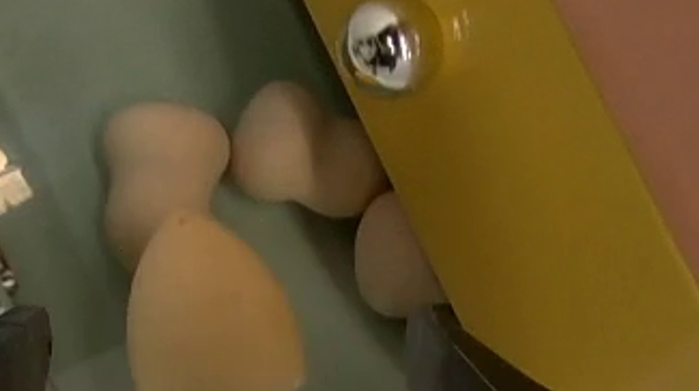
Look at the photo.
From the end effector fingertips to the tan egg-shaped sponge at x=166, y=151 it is 0.109 meters.
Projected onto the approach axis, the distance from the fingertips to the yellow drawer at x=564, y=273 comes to 0.019 meters.
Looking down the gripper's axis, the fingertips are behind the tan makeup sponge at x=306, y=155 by 0.100 meters.
